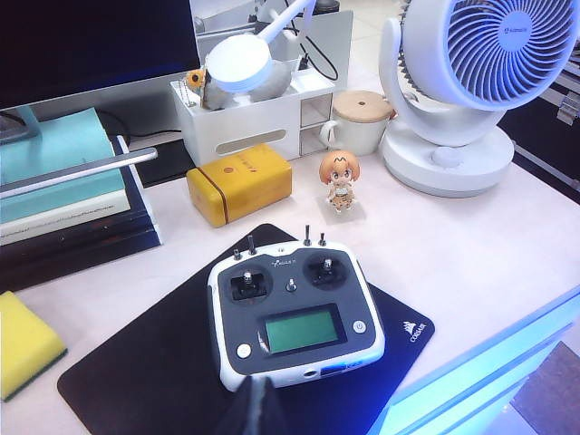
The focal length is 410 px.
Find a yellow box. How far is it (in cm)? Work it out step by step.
Position in the image: (236, 185)
Endpoints: (193, 202), (289, 165)
Apparent size = sqrt((289 - 193)^2 + (202 - 165)^2) = 103 px
Real size: about 15.0 cm
Depth = focal length * real size / apparent size = 410 * 15.0 / 103 = 59.7 cm
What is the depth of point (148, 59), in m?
0.521
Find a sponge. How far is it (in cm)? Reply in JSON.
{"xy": [31, 344], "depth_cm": 42.0}
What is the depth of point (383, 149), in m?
0.694
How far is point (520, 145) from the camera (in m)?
1.944
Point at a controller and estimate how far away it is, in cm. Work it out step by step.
Position in the image: (294, 314)
Endpoints: (210, 322), (369, 290)
Apparent size = sqrt((369 - 210)^2 + (322 - 290)^2) = 162 px
Real size: about 17.2 cm
Depth = focal length * real size / apparent size = 410 * 17.2 / 162 = 43.5 cm
